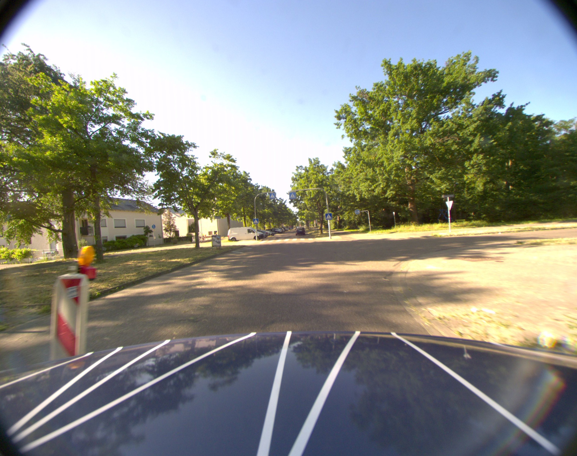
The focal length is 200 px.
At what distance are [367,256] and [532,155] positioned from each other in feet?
116

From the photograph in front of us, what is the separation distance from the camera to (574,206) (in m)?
20.5

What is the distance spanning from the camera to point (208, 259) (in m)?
12.1

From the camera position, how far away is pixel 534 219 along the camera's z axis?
901 inches

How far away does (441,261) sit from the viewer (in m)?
7.55

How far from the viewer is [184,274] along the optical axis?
27.9ft

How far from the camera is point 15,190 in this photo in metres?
15.6

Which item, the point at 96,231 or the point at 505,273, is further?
the point at 96,231

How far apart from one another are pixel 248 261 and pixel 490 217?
32.5 meters

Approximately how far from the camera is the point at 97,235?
12.0m

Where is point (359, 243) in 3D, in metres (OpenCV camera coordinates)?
(5.59, 1.04, 16.27)

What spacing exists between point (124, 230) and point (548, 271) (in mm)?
47143

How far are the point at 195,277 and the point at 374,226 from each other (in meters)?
30.7

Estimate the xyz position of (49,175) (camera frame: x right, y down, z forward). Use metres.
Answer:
(-11.23, -2.54, 9.47)

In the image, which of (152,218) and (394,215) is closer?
(394,215)

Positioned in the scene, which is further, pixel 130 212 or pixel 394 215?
pixel 130 212

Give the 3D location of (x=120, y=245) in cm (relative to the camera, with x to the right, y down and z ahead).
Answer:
(-2700, 243, 3234)

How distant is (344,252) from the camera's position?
11735mm

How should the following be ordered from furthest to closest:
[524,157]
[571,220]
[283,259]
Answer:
[524,157]
[571,220]
[283,259]

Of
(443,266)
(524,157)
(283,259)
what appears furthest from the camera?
(524,157)

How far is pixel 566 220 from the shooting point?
19.9 m

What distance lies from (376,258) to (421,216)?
45.4 metres

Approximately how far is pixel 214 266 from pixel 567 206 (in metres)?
34.1
